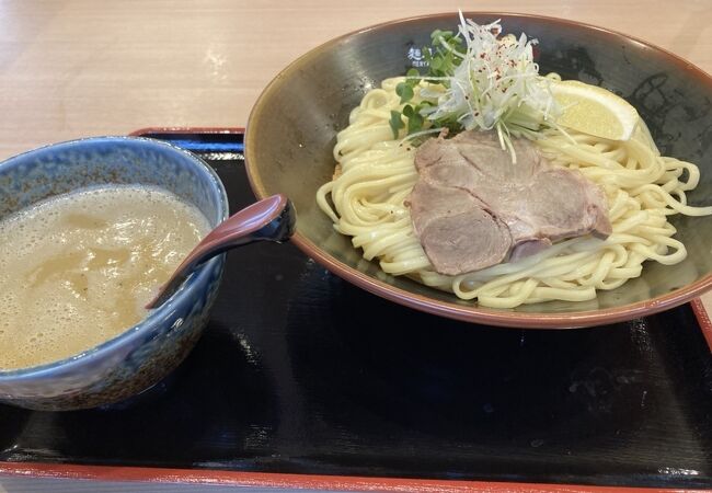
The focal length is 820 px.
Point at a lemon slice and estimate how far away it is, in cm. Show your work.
Position in the image: (594, 111)
Opposite edges: (551, 91), (634, 128)
Size in pixels = √((634 - 551)² + (128 - 91)²) = 91 px
Real size ≈ 5.1 cm
Depth = focal length · real size / size in pixels = 820 · 5.1 / 91 = 46.0 cm
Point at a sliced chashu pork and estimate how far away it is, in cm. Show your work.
Position in the image: (495, 202)
Opposite edges: (408, 199), (605, 208)
Size in pixels = √((605 - 408)² + (208 - 199)²) = 197 px
Real size ≈ 9.8 cm
Depth = focal length · real size / size in pixels = 820 · 9.8 / 197 = 40.8 cm
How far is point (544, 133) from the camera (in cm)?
44.9
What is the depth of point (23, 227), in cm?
38.7
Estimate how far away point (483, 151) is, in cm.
42.7
